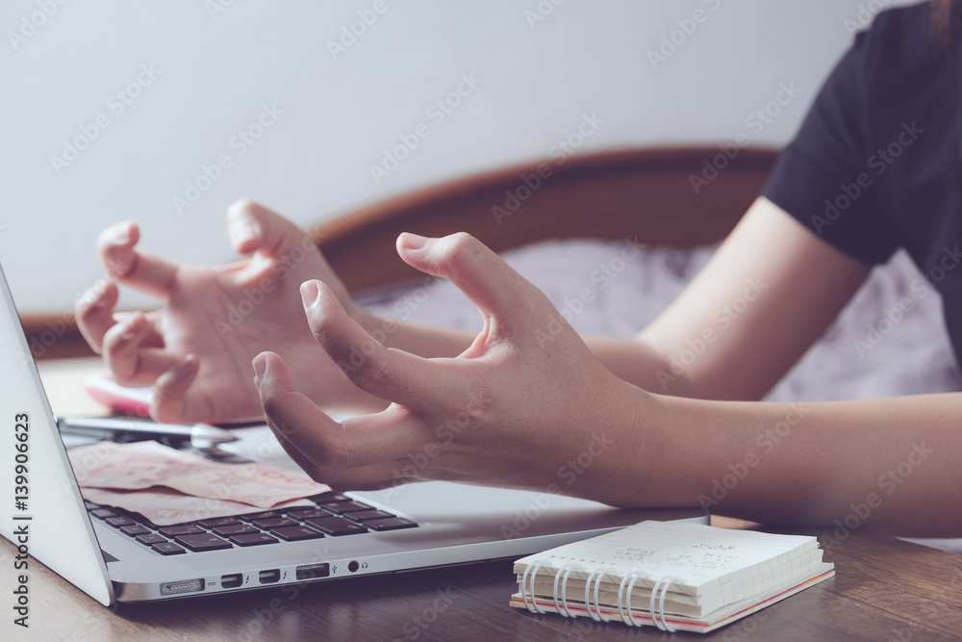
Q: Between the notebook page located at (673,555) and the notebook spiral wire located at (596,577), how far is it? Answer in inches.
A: ~1.3 inches.
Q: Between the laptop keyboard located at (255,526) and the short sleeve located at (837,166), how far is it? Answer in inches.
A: ~20.5 inches.
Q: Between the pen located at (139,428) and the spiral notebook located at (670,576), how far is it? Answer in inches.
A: ~13.0 inches.
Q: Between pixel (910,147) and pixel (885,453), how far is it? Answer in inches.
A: ~13.9 inches.
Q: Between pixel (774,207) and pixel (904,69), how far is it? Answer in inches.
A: ~4.7 inches.
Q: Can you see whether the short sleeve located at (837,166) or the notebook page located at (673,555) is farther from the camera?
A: The short sleeve.
